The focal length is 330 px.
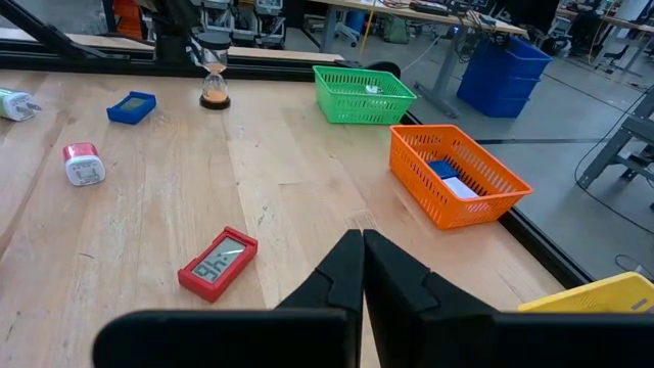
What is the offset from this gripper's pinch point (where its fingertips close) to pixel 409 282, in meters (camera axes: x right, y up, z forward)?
(0.005, -0.001, -0.039)

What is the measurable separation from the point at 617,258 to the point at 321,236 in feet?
6.452

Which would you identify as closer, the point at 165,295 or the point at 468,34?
the point at 165,295

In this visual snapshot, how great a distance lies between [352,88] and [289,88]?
11.3cm

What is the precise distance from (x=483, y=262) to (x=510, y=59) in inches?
100.91

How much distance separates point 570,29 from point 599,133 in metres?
2.266

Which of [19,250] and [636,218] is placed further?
[636,218]

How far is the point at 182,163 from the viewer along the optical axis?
38.8cm

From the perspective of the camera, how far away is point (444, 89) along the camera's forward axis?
8.992 ft

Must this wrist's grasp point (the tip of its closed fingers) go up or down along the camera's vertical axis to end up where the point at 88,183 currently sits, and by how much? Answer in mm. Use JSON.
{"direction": "up", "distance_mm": 23}

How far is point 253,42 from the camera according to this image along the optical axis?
207.3cm

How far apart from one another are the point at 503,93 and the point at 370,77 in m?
2.383

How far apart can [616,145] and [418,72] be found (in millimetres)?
1717

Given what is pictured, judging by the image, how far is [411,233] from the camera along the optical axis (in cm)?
36.5

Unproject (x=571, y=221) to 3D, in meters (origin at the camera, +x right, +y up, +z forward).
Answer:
(1.320, -0.184, 1.845)

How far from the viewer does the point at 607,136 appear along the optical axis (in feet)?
9.449

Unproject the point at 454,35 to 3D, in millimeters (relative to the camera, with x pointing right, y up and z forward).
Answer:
(904, 1134, 2490)

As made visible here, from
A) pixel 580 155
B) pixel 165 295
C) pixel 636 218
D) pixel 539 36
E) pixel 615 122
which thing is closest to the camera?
pixel 165 295

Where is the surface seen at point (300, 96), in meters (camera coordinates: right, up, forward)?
(-0.056, 0.161, 0.597)

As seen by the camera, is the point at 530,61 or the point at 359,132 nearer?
the point at 359,132

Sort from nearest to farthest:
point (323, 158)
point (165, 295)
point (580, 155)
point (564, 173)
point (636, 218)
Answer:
point (165, 295) < point (323, 158) < point (636, 218) < point (564, 173) < point (580, 155)

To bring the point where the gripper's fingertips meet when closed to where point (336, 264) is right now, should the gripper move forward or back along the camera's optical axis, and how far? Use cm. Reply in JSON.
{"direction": "back", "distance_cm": 2.9}

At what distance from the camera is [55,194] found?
317 mm

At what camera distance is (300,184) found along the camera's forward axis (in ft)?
1.304

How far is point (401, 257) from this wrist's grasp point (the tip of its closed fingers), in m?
0.026

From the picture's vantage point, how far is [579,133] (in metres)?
2.823

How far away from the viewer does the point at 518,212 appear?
0.397 meters
